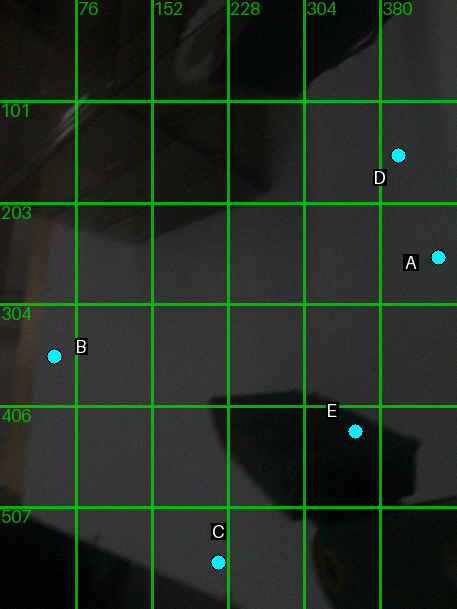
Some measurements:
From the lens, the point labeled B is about 38 centimeters away.
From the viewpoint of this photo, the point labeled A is 17 centimeters away.
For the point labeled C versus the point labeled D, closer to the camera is the point labeled D.
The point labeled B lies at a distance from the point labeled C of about 24 centimeters.
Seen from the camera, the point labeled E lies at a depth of 8 centimeters.
